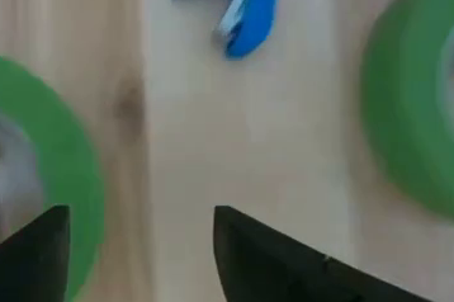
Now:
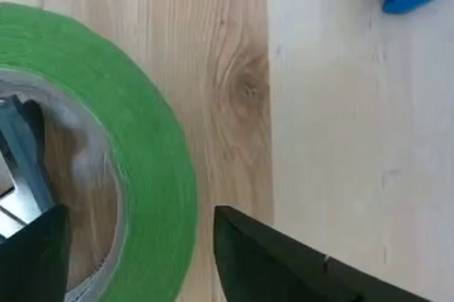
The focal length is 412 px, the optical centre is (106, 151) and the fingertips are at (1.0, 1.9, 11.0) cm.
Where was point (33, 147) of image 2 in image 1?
out of view
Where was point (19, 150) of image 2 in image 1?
out of view
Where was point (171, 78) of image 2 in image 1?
[71, 102]
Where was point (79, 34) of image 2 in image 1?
[10, 69]
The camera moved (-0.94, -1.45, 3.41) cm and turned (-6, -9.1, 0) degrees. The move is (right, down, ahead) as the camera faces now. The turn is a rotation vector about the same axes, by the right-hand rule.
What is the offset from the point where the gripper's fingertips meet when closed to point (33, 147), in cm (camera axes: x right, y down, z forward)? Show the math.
In image 1: out of view, so can't triangulate
Depth by eye ≈ 12.2 cm
Right of the camera = (x - centre x) × depth / focal length = (33 - 106) × 12.2 / 412 = -2.2 cm
Down from the camera = (y - centre y) × depth / focal length = (147 - 151) × 12.2 / 412 = -0.1 cm
Offset = (right, down, depth) - fingertips = (-2.2, -0.1, 12.2) - (1.0, 1.9, 11.0) = (-3.2, -2.0, 1.2) cm
Between the fingers? no
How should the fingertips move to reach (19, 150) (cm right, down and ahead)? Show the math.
In image 1: out of view, so can't triangulate
Depth by eye ≈ 12.2 cm
Right of the camera = (x - centre x) × depth / focal length = (19 - 106) × 12.2 / 412 = -2.6 cm
Down from the camera = (y - centre y) × depth / focal length = (150 - 151) × 12.2 / 412 = 0.0 cm
Offset = (right, down, depth) - fingertips = (-2.6, 0.0, 12.2) - (1.0, 1.9, 11.0) = (-3.6, -1.9, 1.2) cm
Between the fingers? no
